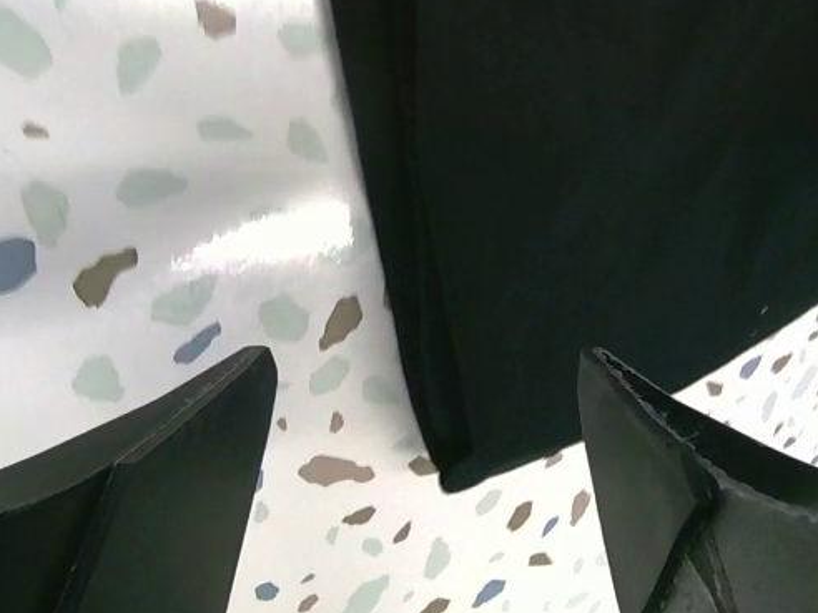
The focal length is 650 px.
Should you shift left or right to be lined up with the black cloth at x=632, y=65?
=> right
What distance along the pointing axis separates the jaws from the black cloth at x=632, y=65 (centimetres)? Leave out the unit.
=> 12.3
